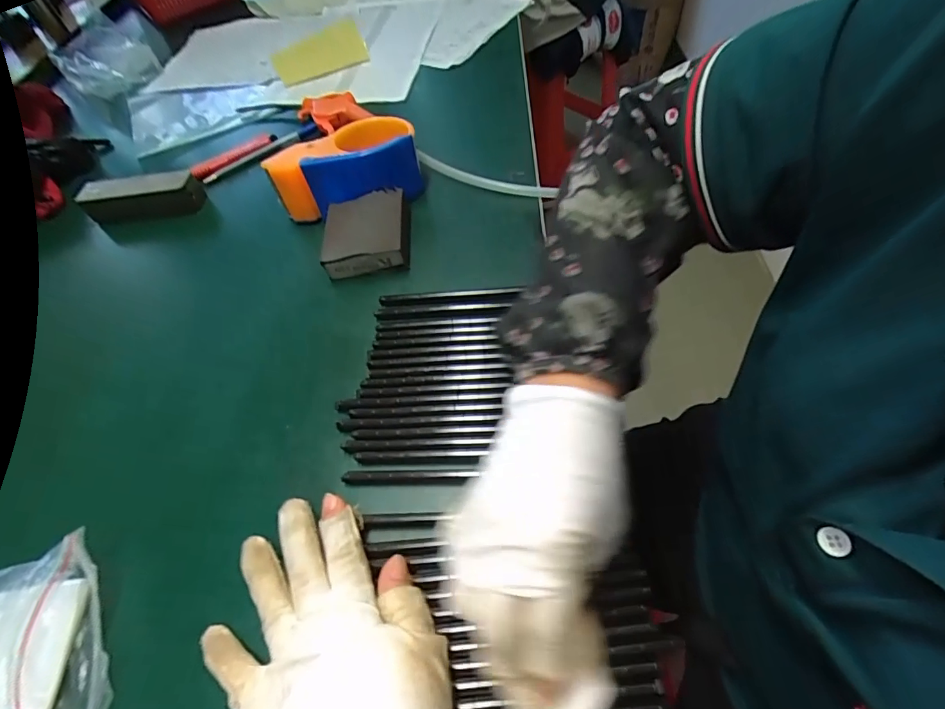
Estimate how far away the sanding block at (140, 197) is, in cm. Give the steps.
Endpoints: (75, 202), (204, 187)
Actual span ≈ 13.8 cm
Span in the image = sqrt((204 - 75)^2 + (202 - 187)^2) = 130 px
Focal length ≈ 460 px
Distance = focal length * actual span / span in the image = 460 * 13.8 / 130 = 48.8 cm
